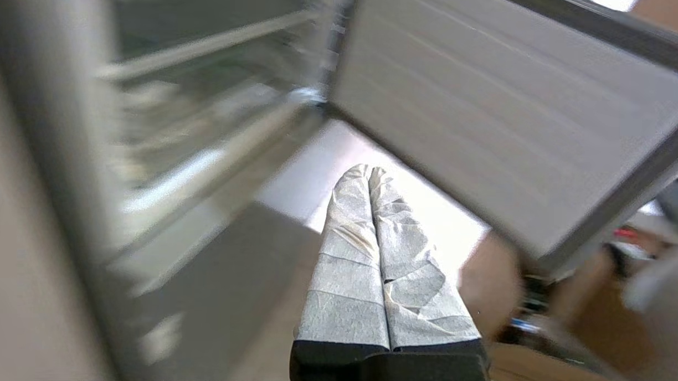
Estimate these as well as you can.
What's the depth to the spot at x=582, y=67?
The spot at x=582, y=67 sits about 564 mm away.
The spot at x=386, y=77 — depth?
The camera is 721 mm from the spot at x=386, y=77.
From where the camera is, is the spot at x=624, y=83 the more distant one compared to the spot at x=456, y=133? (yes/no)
no
